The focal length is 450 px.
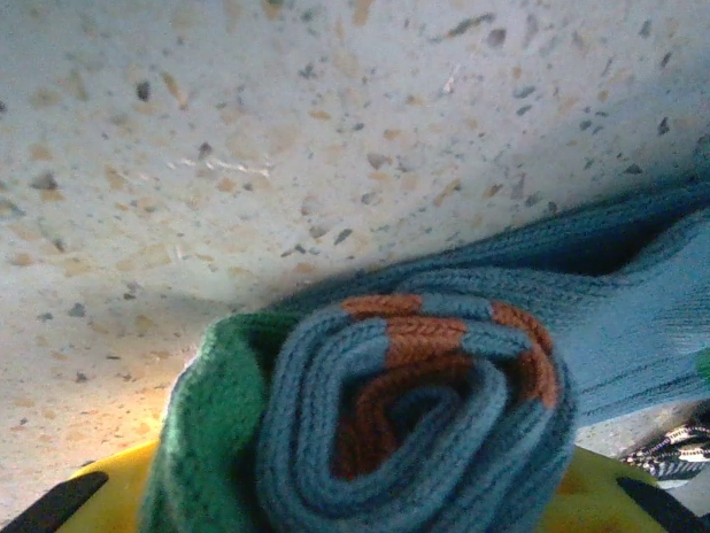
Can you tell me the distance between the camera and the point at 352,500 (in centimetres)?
5.6

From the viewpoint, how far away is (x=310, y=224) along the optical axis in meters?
0.061

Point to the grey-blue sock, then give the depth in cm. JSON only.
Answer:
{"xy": [422, 414], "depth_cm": 6.6}

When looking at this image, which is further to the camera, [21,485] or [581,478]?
[21,485]

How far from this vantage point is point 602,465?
65 mm

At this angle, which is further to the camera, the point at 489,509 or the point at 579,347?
the point at 579,347

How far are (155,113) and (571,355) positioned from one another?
0.077m

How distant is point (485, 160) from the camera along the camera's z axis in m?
0.063

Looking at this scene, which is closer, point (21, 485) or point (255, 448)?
point (255, 448)

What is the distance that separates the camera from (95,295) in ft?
0.193

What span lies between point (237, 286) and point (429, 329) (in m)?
0.029

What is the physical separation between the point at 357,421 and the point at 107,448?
0.051 metres

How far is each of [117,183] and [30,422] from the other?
0.162 feet

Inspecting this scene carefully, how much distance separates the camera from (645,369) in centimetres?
9.8

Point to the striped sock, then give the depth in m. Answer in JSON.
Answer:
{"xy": [676, 449], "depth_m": 0.193}

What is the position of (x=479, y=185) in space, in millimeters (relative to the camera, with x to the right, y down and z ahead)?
(18, -12, 66)

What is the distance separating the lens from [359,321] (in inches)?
2.56

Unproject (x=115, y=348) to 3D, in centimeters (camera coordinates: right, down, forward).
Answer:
(-3.6, 1.2, 6.6)

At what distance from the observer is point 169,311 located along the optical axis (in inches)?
2.55
